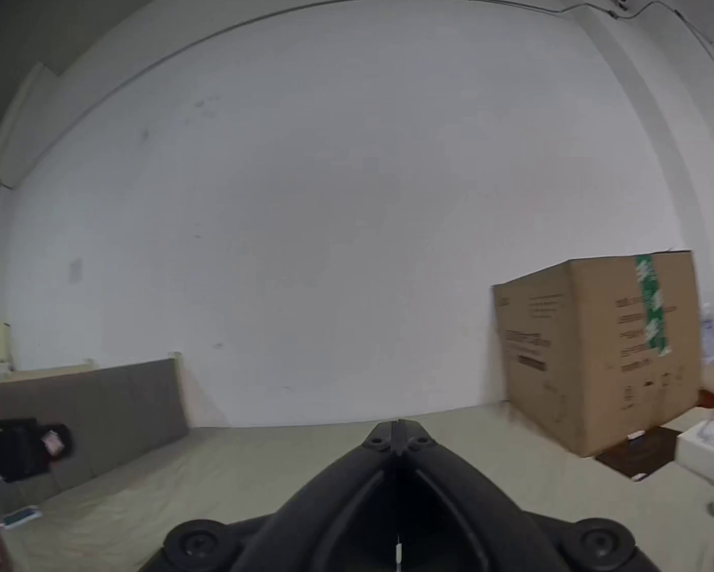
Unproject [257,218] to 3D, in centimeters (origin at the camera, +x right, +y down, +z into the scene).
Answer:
(-47.3, -31.7, 130.9)

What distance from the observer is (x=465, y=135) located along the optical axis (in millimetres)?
1230

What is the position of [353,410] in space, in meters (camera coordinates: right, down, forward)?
(-0.022, 0.524, 1.155)

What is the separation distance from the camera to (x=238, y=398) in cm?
122.8

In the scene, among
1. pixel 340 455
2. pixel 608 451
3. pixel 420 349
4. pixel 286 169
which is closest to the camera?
pixel 608 451

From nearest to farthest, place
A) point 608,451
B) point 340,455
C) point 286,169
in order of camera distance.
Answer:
point 608,451
point 340,455
point 286,169

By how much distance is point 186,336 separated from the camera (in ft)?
4.26

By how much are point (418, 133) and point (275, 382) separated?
1329 millimetres

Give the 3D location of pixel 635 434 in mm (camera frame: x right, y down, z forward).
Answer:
(711, 381, 440)

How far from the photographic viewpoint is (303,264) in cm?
125.4

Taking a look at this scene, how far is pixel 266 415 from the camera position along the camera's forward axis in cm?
120.3

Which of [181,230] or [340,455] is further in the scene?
[181,230]

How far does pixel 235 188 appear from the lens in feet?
4.42

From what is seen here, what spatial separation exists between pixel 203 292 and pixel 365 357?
84.3 cm

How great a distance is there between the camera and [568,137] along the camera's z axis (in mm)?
1150

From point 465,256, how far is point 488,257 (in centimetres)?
10.4

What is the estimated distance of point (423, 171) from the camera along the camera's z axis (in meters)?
1.24

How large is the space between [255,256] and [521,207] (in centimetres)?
123.8

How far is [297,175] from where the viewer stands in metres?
1.31

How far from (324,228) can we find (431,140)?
2.169 ft

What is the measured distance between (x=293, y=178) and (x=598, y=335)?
4.379ft

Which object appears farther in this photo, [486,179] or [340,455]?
[486,179]

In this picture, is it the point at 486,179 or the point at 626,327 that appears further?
the point at 486,179
